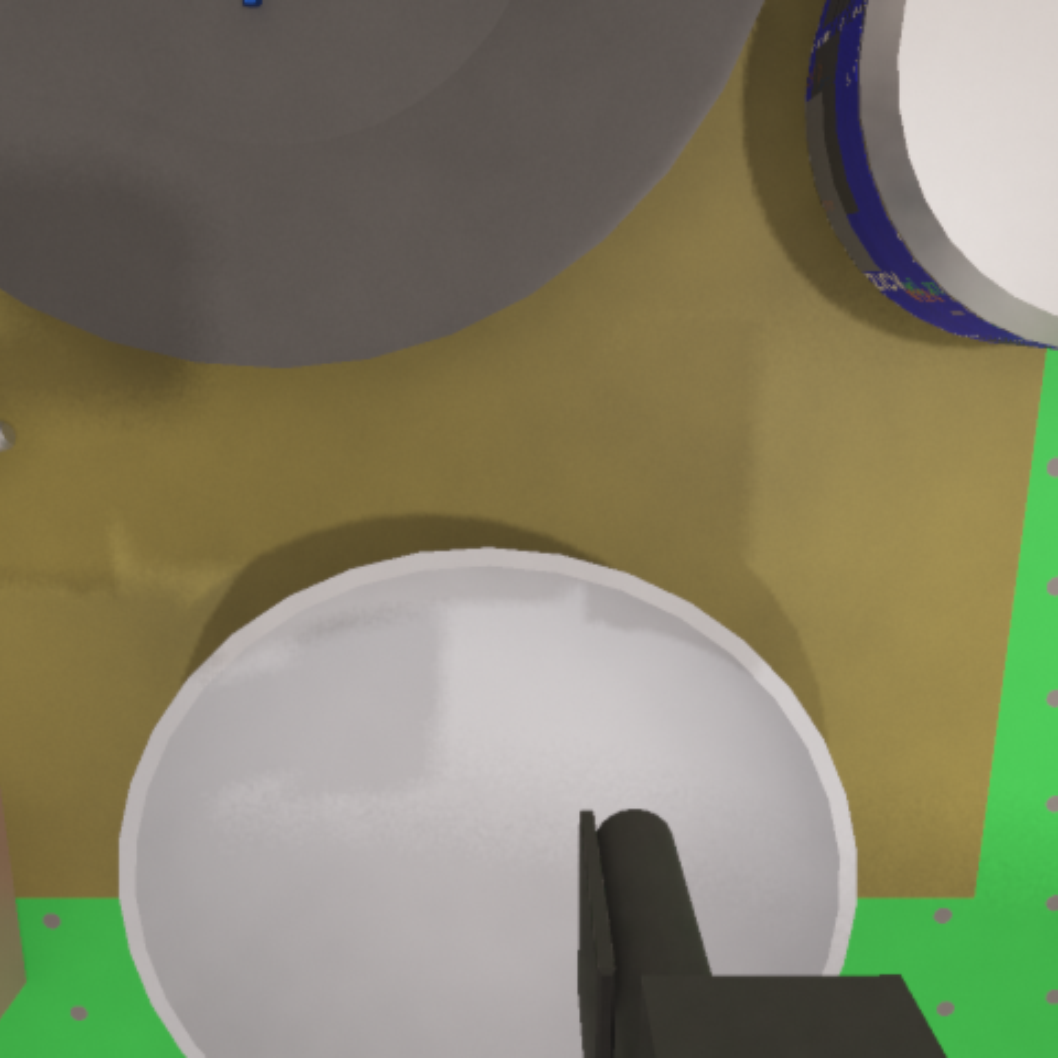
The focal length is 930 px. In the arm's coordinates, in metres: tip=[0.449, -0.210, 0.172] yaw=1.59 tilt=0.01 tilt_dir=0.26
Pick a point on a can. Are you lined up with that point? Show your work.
Can: pixel (1026, 164)
Going straight down, the gripper lands at: (342, 649)
Offset right in the image ≈ 0.107 m
Offset up in the image ≈ 0.082 m
Image right, in the arm's axes = (cos(yaw), sin(yaw)) = (cos(1.59), sin(1.59)) = (-0.019, 1.000)
Image up, in the arm's axes = (-sin(yaw), cos(yaw)) = (-1.000, -0.019)
Move = offset right * image right + offset up * image up = 0.107 * (-0.019, 1.000) + 0.082 * (-1.000, -0.019) = (-0.084, 0.105) m
New position = tip + move = (0.449, -0.210) + (-0.084, 0.105) = (0.365, -0.105) m
Length of the move = sqrt((-0.084)^2 + 0.105^2) = 0.134 m
Lined up (within 0.02 m)? 0.134 >= 0.02, so no
